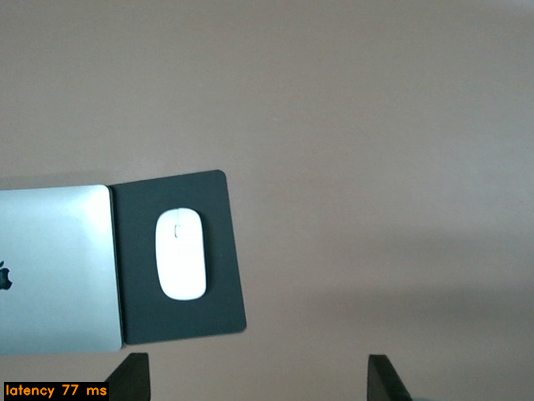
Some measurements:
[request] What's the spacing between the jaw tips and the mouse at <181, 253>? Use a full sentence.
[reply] Right now, the mouse at <181, 253> is 12.6 inches from the gripper tips.
